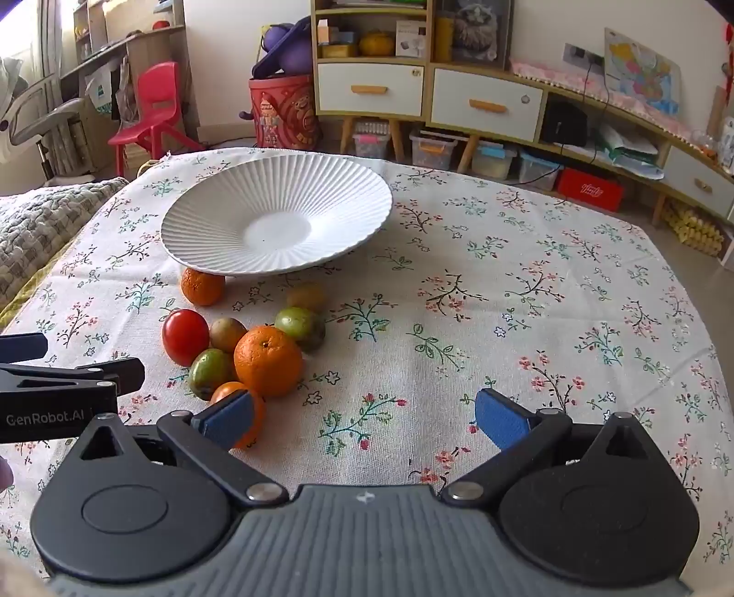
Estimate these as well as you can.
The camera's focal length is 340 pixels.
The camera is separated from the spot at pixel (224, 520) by 1.7 inches.
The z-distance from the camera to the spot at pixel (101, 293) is 10.2 inches.
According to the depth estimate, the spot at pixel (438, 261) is 11.5 inches from the camera.
